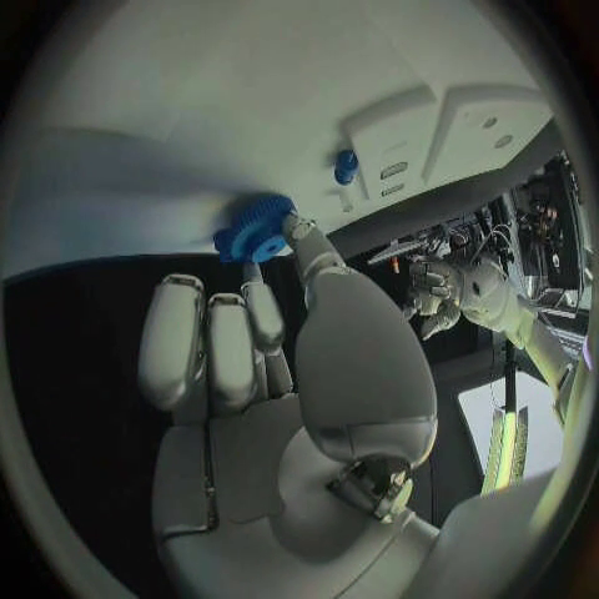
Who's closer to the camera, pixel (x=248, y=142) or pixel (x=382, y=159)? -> pixel (x=248, y=142)
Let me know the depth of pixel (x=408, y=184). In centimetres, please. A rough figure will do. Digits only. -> 13
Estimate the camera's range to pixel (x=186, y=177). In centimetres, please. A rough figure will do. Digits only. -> 7
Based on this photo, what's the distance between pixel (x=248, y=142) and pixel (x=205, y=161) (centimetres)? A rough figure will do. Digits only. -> 2
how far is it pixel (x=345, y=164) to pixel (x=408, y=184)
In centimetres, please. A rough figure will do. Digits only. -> 10
